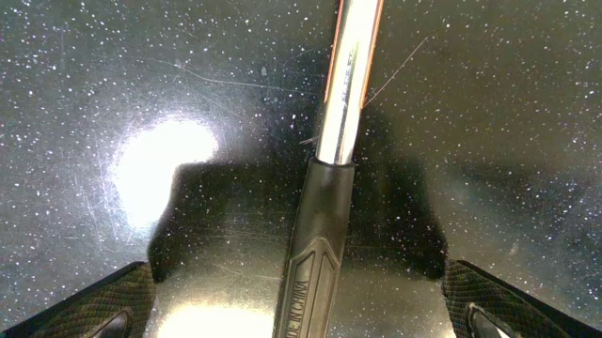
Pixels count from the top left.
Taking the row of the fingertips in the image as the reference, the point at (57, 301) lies below it.
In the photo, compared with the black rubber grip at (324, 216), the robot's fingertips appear lower.
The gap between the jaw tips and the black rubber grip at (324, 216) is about 2.5 centimeters.
